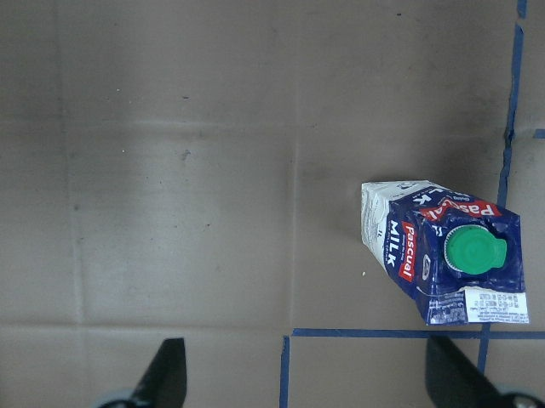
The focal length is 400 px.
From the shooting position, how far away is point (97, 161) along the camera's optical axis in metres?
0.440

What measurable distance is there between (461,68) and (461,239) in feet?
0.823

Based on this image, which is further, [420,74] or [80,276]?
[80,276]

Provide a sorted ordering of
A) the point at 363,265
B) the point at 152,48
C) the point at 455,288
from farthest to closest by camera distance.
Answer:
the point at 363,265
the point at 152,48
the point at 455,288

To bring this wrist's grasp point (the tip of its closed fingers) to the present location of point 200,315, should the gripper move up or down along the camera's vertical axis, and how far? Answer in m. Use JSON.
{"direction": "down", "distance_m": 0.075}

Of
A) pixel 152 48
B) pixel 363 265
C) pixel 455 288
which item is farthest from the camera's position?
pixel 363 265

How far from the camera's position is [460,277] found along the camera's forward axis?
26.3 cm

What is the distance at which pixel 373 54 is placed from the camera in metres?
0.422

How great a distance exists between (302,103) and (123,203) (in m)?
0.229

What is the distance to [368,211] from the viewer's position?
41.2cm

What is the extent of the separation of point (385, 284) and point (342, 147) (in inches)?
6.60

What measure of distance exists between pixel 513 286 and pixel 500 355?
282 mm

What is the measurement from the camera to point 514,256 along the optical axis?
25.7 centimetres

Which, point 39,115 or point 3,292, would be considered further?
point 3,292

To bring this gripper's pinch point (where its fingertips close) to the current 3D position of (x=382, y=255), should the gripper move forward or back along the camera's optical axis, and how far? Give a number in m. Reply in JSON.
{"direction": "forward", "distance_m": 0.187}

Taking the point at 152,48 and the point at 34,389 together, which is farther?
the point at 34,389

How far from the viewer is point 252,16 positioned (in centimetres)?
41.5

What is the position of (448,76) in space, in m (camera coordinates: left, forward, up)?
(-0.187, 0.425, 0.137)

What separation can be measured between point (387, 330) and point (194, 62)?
37.7 cm

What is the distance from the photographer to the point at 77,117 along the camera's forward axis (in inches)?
17.04

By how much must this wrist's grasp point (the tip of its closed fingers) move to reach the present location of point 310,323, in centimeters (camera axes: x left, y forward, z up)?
(-3.1, 31.1, -8.5)

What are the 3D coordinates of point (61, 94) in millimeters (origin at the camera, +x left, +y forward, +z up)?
(231, 429, 119)

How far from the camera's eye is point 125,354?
0.478m

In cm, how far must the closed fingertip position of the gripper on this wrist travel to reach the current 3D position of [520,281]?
17.8

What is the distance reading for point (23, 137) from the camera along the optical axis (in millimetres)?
436

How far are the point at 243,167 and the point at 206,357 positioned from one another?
0.234 metres

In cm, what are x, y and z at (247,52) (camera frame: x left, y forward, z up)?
(2.9, 42.1, 16.2)
